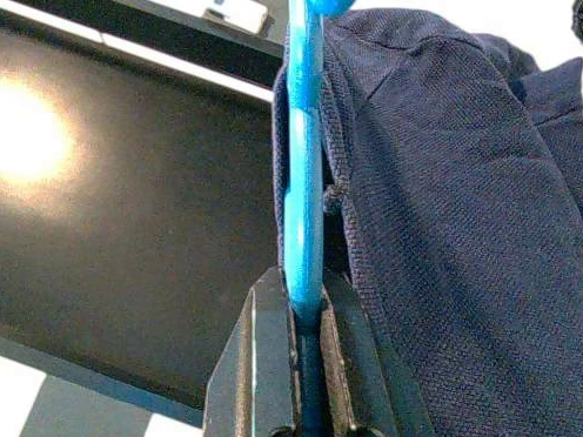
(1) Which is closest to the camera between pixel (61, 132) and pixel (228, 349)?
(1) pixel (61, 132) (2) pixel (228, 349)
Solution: (2)
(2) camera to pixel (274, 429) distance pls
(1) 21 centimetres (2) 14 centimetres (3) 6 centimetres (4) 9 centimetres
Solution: (3)
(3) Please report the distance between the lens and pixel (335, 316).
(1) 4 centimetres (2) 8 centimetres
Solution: (2)
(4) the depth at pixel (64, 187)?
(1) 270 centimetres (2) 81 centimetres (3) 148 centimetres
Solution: (2)
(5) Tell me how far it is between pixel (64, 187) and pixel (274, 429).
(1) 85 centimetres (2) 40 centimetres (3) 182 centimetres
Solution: (1)
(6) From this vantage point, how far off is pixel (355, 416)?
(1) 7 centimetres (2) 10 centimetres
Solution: (1)
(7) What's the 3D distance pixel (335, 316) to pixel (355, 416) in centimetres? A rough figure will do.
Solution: 2 centimetres
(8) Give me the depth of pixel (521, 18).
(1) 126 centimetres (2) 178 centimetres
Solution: (1)
